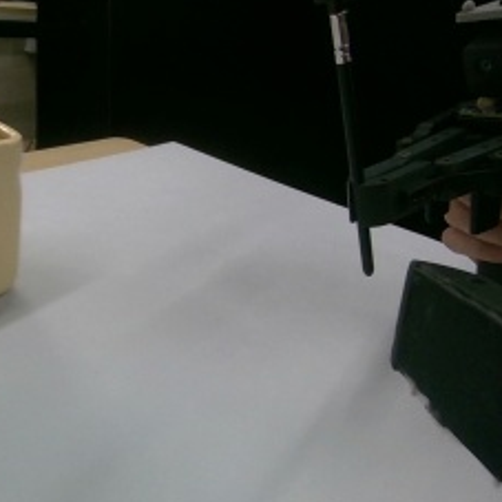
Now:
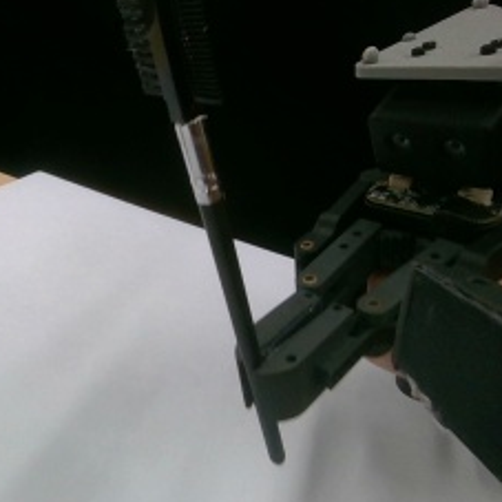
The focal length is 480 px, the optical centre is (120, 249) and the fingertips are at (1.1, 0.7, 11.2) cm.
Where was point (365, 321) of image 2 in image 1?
[438, 171]
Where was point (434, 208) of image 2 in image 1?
out of view
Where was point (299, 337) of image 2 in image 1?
[391, 173]
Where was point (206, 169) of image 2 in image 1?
[344, 41]
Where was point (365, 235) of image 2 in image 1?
[452, 134]
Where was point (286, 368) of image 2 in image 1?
[379, 183]
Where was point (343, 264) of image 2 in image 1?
[431, 147]
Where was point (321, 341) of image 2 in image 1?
[406, 173]
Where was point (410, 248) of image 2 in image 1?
[482, 139]
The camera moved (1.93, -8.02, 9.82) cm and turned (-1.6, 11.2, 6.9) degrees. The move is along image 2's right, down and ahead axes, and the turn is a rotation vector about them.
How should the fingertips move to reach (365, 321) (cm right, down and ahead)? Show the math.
In image 1: (438, 171)
Lens distortion: small
Corrected for the turn = (438, 171) rotated by (1.6, -11.2, -6.9) degrees = (308, 137)
Disparity in y = 137 - 321 = -184 px
Pixels from centre = 137 - 249 = -112 px
Depth = (focal length * move down - pixels from centre * move ahead) / disparity = (480 * (-8.02) - (-112) * 9.82) / (-184) = (-3849.6 - (-1099.84)) / (-184) = -2749.76 / (-184) = 14.9 cm
Right of the camera = (x - centre x) * depth / focal length = (365 - 120) * 14.9 / 480 = 7.6 cm
Down from the camera = (y - centre y) * depth / focal length = (321 - 249) * 14.9 / 480 = 2.2 cm
Offset = (right, down, depth) - fingertips = (7.6, 2.2, 14.9) - (1.1, 0.7, 11.2) = (6.5, 1.5, 3.7) cm
If I closed now, would that point be between the fingertips? no
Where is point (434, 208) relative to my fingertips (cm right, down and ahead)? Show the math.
In image 1: out of view, so can't triangulate
Estimated depth ≈ 17.5 cm
Right of the camera ≈ 11.6 cm
Down from the camera ≈ -1.5 cm
Offset = (right, down, depth) - fingertips = (11.6, -1.5, 17.5) - (1.1, 0.7, 11.2) = (10.5, -2.2, 6.3) cm
If I closed now, would that point be between the fingertips? no
